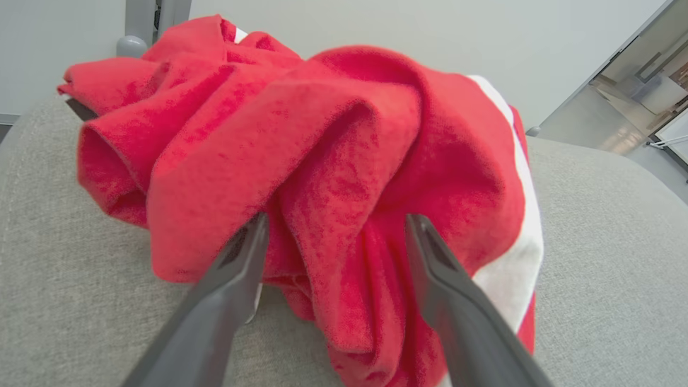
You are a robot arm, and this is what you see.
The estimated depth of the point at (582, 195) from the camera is 390 mm.
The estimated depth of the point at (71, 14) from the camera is 442 mm.
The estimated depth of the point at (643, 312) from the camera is 296 mm.
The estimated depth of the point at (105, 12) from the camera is 456 mm.
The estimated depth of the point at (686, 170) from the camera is 2547 mm.
